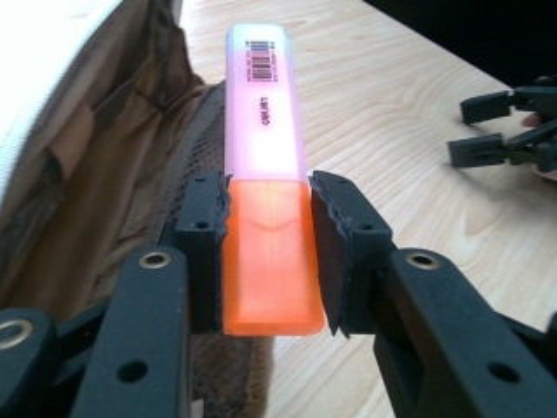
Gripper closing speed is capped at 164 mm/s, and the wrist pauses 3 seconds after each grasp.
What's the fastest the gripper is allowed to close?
164 mm/s
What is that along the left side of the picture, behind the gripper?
It is an open brown fabric bag or case.
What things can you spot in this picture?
A pink and orange highlighter, an open brown bag or case, a pale wood-grain surface, and black gripper jaws.
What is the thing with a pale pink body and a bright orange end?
A highlighter pen
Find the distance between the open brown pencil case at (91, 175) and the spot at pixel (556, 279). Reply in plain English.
From the open brown pencil case at (91, 175) to the spot at pixel (556, 279) it is 32.2 cm.
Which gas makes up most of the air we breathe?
Nitrogen
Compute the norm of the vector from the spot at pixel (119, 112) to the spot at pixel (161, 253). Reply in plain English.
The distance from the spot at pixel (119, 112) to the spot at pixel (161, 253) is 17.7 cm.
